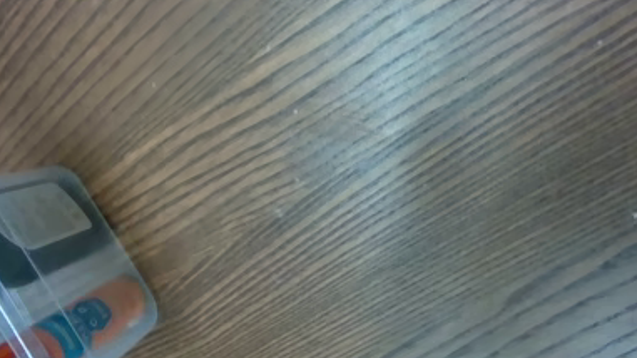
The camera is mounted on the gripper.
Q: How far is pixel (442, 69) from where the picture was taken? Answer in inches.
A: 9.8 in
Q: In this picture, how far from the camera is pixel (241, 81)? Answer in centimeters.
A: 27.8 cm
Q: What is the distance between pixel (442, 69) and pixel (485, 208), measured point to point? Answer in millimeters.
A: 68 mm
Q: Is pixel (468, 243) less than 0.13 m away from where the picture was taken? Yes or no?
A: no
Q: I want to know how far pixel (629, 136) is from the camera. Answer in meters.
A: 0.233 m
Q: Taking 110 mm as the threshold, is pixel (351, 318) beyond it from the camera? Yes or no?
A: yes
